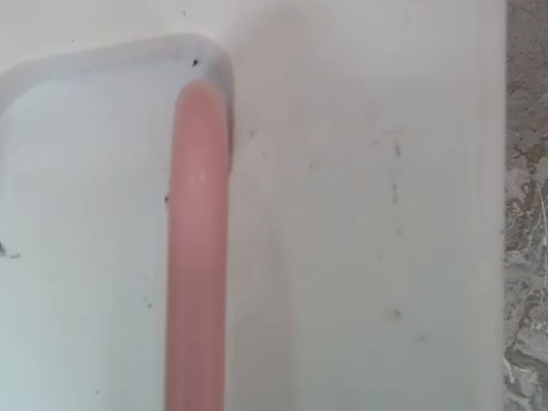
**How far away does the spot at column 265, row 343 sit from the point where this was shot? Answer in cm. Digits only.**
11.1

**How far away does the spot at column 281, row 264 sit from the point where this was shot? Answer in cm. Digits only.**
11.1

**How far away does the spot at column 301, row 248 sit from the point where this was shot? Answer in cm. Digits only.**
11.1

